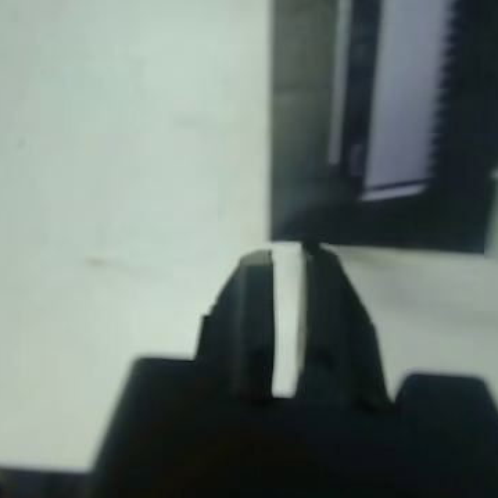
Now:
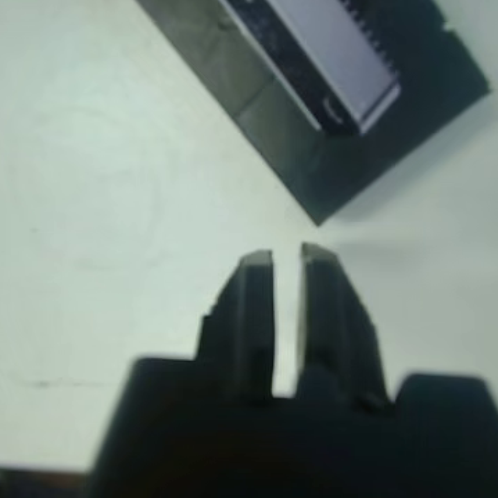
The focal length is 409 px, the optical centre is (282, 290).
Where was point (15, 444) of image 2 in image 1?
[50, 325]
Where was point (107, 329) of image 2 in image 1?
[191, 209]
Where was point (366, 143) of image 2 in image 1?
moved
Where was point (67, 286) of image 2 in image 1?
[158, 146]
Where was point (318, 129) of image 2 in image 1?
moved
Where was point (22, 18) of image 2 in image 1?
out of view
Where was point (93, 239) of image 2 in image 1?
[206, 91]
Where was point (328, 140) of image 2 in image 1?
moved
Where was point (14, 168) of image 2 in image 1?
out of view
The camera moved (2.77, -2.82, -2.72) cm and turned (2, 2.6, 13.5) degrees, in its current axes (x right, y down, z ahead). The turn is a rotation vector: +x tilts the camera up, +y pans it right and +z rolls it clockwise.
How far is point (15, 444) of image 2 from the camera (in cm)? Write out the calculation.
Match in image 1: (50, 325)
Lens distortion: small
Without the rotation = (50, 325) rotated by (-2, -2.6, -13.5) degrees = (40, 398)
Shift in y = 398 - 444 = -46 px
Pixels from centre = 398 - 290 = 108 px
Depth = (focal length × move down - pixels from centre × move ahead) / shift = (409 × (-2.82) - 108 × (-2.72)) / (-46) = (-1153.38 - (-293.76)) / (-46) = -859.62 / (-46) = 18.7 cm
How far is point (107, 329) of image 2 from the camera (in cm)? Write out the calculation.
Match in image 1: (191, 209)
Lens distortion: small
Without the rotation = (191, 209) rotated by (-2, -2.6, -13.5) degrees = (157, 248)
Shift in y = 248 - 329 = -81 px
Pixels from centre = 248 - 290 = -42 px
Depth = (focal length × move down - pixels from centre × move ahead) / shift = (409 × (-2.82) - (-42) × (-2.72)) / (-81) = (-1153.38 - 114.24) / (-81) = -1267.62 / (-81) = 15.6 cm
